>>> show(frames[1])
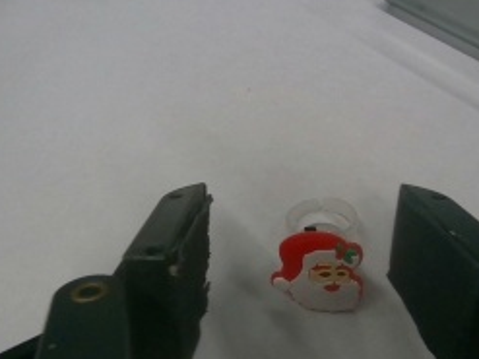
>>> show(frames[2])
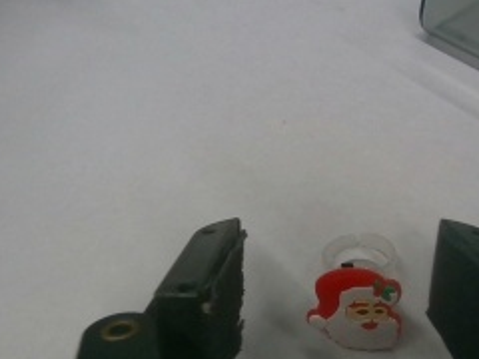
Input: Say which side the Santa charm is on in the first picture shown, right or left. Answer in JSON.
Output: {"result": "right"}
